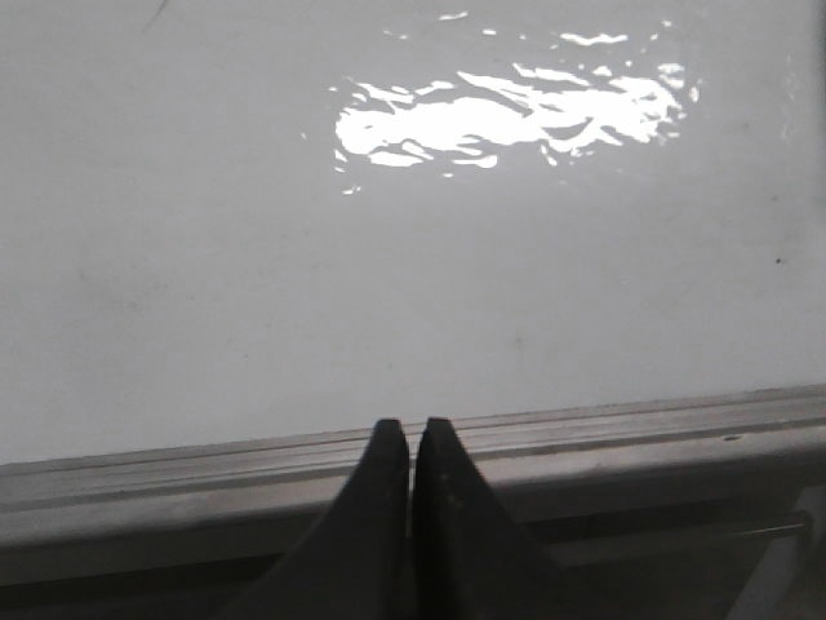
Still short of the grey frame strip at 167,464 after the jaws advance 0.074 metres straight ahead?
A) No B) Yes
A
pointing at the whiteboard at 231,258: required horizontal and vertical move
A) left: 0.046 metres, down: 0.020 metres B) left: 0.046 metres, up: 0.020 metres C) right: 0.046 metres, up: 0.020 metres D) right: 0.046 metres, down: 0.020 metres
B
Distance the end effector must still advance to draw level with the whiteboard at 231,258?
A) 0.126 metres B) 0.060 metres
B
Compared with the jaws, is the grey frame strip at 167,464 on the left or the right?
A) right B) left
B
